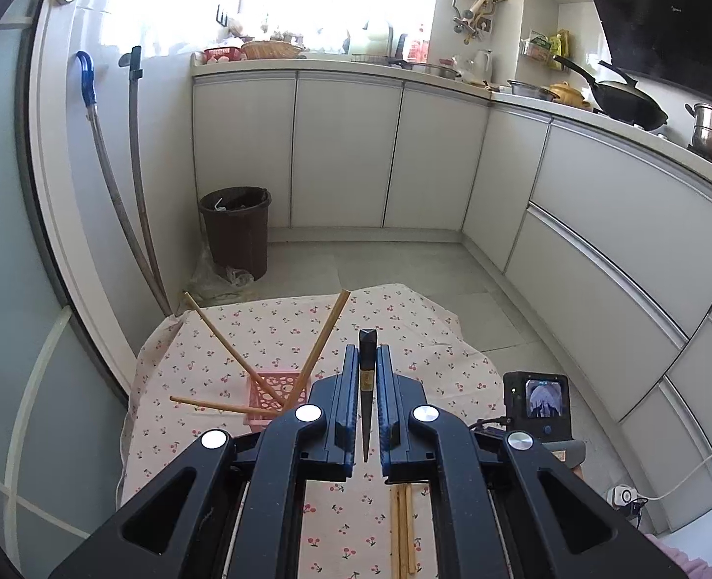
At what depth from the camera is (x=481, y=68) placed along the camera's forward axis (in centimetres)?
123.9

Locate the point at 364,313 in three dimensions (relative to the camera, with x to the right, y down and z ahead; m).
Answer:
(0.016, 0.047, 0.591)

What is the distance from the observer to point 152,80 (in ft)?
1.750

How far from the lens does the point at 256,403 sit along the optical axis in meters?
0.332

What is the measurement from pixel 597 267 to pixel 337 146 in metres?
0.996

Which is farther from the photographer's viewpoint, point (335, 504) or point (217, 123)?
point (217, 123)

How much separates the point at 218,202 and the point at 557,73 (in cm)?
181.3

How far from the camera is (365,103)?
3.236 feet

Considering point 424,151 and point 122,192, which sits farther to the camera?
point 424,151

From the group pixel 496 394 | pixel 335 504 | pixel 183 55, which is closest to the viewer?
pixel 335 504

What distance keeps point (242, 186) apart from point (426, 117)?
78.7 cm

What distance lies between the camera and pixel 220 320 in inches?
21.25

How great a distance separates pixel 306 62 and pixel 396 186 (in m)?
0.633

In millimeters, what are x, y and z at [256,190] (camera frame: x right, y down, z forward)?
(-380, -370, 1062)

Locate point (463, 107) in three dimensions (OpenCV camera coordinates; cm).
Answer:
(44.0, -75.1, 103.5)

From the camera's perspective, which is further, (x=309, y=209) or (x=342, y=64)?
(x=309, y=209)

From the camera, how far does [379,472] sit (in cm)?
34.4

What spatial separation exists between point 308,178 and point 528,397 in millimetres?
1094

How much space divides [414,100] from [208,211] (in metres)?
0.861

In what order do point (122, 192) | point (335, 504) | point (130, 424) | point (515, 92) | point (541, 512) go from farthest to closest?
point (515, 92) → point (122, 192) → point (130, 424) → point (335, 504) → point (541, 512)

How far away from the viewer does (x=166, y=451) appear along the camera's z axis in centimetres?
31.7

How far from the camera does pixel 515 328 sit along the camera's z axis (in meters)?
0.995

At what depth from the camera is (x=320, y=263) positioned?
1219 millimetres
